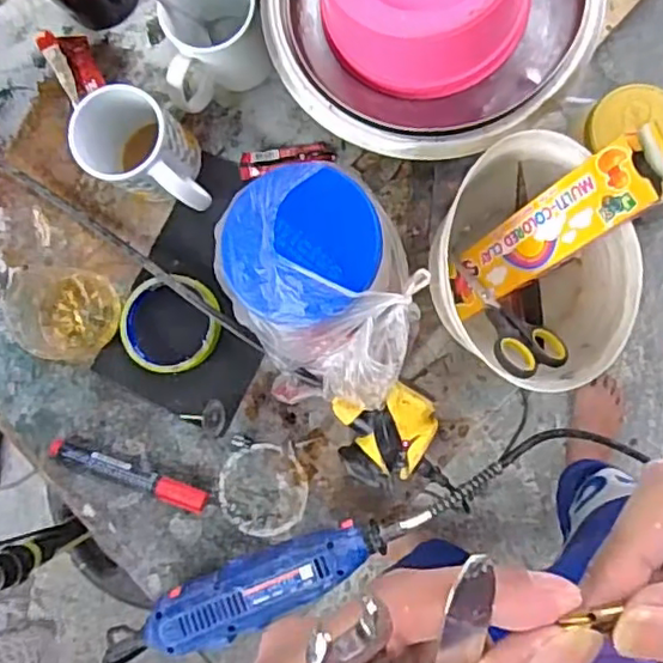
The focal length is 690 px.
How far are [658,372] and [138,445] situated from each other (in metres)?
1.010

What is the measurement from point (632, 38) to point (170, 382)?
118.2cm

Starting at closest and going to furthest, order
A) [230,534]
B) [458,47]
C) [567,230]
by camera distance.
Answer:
1. [567,230]
2. [458,47]
3. [230,534]

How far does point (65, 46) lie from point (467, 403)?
1.641 feet

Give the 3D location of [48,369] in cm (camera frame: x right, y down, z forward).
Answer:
(-25.7, 3.2, 65.4)

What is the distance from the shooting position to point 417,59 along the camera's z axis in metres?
0.523

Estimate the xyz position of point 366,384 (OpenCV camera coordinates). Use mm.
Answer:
(28, 40, 535)

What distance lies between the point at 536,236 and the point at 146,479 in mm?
397

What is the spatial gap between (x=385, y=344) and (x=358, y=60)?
227mm

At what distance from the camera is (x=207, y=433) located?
24.96 inches

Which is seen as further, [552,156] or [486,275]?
[486,275]

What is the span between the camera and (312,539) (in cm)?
58.9

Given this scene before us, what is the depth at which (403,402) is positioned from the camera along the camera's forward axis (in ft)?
1.862

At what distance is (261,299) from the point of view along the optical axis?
1.641 ft

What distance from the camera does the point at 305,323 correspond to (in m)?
0.494

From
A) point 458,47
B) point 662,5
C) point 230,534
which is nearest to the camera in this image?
point 458,47

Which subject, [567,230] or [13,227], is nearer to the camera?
[567,230]

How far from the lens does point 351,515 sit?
624 mm

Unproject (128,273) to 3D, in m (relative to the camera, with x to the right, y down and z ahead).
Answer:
(-0.188, -0.055, 0.652)

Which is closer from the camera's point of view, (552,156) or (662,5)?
(552,156)

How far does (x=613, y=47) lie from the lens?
1.308 m

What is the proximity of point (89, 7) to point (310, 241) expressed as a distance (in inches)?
13.43

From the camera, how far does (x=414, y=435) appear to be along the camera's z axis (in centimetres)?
57.1
